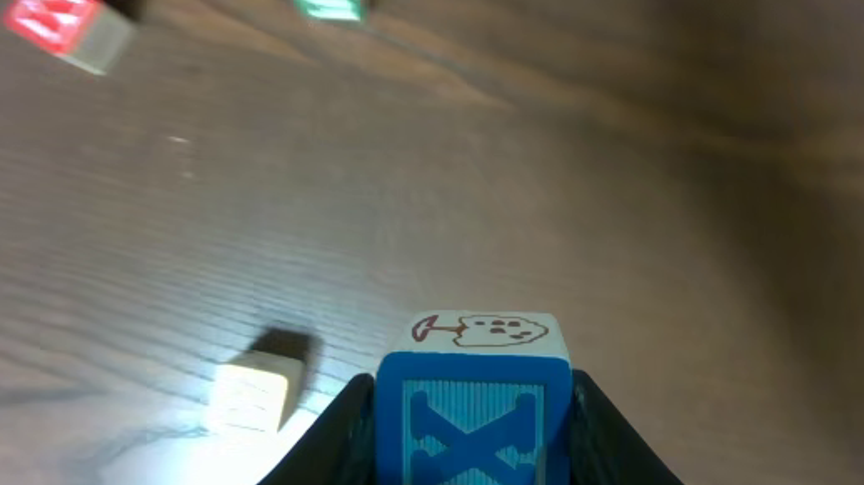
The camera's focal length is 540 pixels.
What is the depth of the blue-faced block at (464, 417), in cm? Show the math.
Physical size: about 2.9 cm
Opposite edges: (376, 417), (567, 417)
Apparent size = 567 - 376 = 191 px
Depth = focal length * physical size / apparent size = 540 * 2.9 / 191 = 8.2 cm
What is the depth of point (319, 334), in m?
0.266
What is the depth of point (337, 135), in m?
0.269
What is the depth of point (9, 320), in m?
0.261
